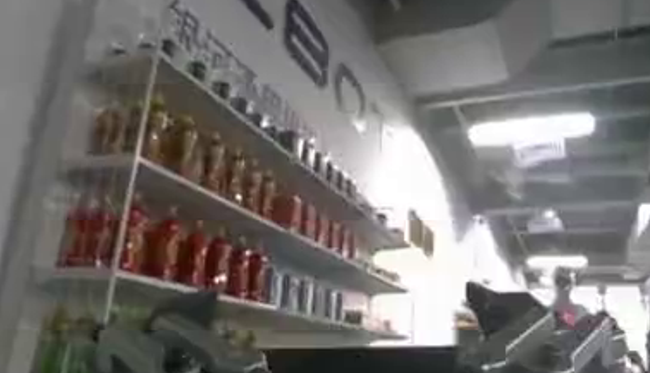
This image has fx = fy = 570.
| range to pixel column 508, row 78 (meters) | 5.13 |
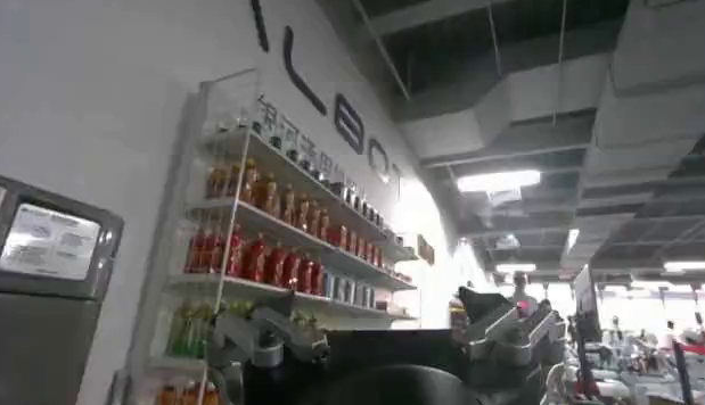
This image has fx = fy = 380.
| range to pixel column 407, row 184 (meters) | 5.04 |
